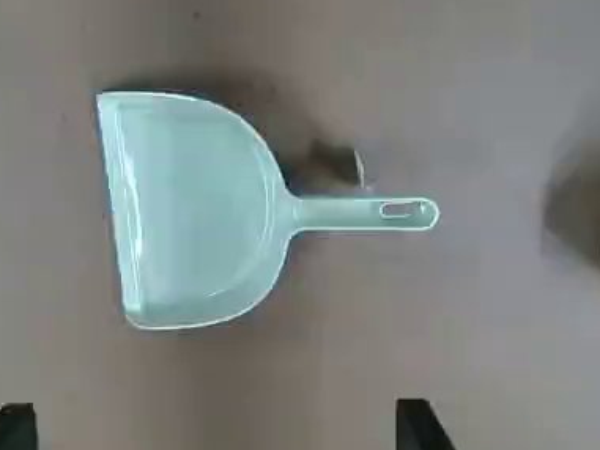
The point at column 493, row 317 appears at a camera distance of 0.658 m.
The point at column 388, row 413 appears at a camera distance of 0.681 m.
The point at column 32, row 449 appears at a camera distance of 0.139 m.
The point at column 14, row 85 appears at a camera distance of 0.533 m.
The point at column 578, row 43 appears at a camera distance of 0.578 m.
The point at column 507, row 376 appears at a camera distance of 0.682 m.
